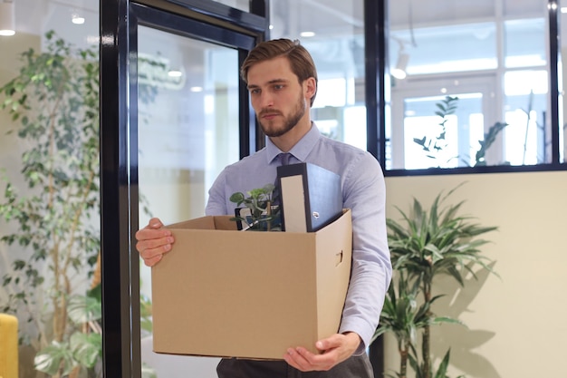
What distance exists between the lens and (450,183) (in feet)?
13.1

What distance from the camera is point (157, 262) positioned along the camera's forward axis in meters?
1.39

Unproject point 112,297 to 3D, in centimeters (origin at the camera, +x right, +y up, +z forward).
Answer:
(-63, -40, 282)

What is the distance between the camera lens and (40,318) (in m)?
2.73

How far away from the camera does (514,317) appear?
380cm

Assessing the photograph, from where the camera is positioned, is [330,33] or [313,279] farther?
[330,33]

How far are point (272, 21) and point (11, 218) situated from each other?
1831mm

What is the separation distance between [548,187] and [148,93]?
1997 mm

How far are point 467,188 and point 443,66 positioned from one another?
673 mm

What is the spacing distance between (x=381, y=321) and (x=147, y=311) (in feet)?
4.05

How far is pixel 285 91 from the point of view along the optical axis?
5.64 feet

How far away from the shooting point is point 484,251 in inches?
152

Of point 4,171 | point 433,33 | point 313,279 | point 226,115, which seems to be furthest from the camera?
point 433,33

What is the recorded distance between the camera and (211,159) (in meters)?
3.38

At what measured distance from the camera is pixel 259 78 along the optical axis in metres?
1.71

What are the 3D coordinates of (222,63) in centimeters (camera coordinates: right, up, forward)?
(-27, 56, 340)

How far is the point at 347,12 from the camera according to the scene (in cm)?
424

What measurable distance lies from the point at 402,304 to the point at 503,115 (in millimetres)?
1140

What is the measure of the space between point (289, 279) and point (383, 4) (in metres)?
3.20

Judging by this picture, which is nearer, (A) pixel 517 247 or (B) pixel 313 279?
(B) pixel 313 279

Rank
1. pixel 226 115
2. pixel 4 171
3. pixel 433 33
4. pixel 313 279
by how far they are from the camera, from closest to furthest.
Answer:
pixel 313 279
pixel 4 171
pixel 226 115
pixel 433 33

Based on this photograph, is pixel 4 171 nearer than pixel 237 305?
No

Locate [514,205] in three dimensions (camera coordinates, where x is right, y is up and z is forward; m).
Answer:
(1.15, -0.08, 3.82)
